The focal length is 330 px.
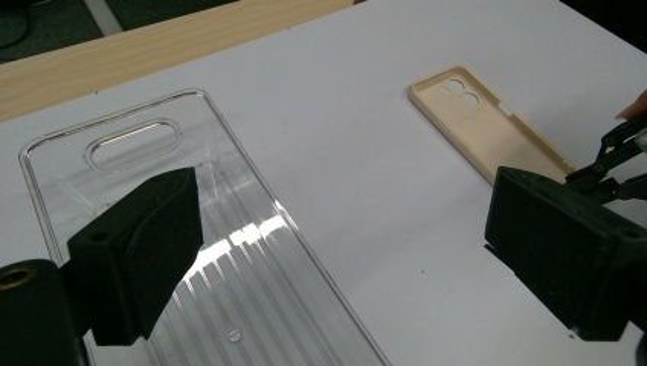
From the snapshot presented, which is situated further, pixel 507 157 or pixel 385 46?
pixel 385 46

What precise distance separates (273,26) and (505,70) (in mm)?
275

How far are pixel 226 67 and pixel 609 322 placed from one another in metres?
0.33

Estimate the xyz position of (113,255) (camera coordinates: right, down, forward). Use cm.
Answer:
(-3.7, 1.3, 5.8)

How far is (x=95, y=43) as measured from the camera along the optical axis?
0.34 m

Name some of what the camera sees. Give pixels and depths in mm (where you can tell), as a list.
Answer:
- beige phone case (489,130): 323 mm
- clear phone case (153,153)

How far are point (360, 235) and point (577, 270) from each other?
18.4cm

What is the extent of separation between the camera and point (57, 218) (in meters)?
0.22

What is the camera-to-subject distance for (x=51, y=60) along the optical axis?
32.1 cm

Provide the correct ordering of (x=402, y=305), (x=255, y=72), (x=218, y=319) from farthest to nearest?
(x=255, y=72) → (x=402, y=305) → (x=218, y=319)

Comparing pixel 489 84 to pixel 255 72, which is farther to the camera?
pixel 489 84

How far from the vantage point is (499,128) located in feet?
1.07

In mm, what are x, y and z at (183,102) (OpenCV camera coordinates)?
(-86, -50, 205)

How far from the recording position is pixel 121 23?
1.24 m

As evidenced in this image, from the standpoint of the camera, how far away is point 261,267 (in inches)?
8.83

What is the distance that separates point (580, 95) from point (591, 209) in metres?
0.40

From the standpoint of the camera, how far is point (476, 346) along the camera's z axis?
0.22 m

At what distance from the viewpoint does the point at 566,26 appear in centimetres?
44.6
